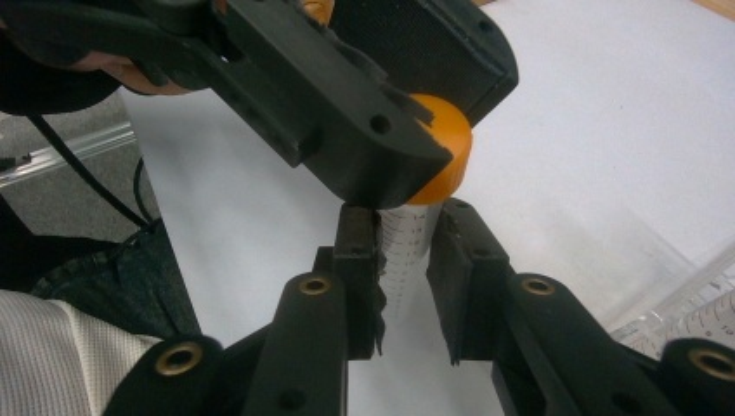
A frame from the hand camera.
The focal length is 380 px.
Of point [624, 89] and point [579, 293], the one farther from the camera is point [624, 89].
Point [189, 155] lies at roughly 25.9 cm from the camera.
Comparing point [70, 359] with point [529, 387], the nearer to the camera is point [529, 387].
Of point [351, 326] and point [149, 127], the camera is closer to point [351, 326].
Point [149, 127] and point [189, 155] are 4.6 cm apart.
